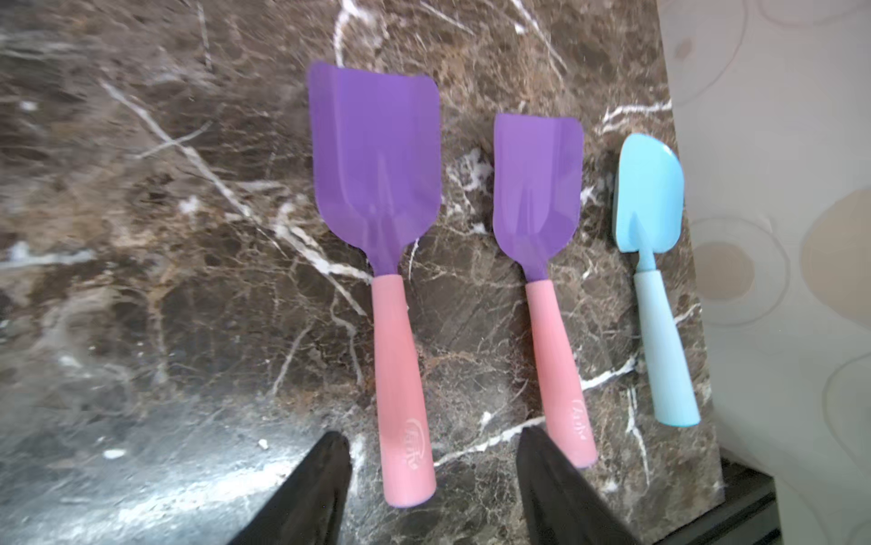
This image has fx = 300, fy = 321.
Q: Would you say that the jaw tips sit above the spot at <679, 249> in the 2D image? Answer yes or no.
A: no
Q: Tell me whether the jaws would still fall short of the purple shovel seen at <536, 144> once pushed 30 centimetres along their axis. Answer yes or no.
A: no
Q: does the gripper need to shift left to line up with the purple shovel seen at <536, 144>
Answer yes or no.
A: no
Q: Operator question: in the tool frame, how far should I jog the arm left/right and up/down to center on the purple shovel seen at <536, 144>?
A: 6.3 centimetres right / 6.9 centimetres up
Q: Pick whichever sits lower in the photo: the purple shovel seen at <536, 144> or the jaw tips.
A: the jaw tips
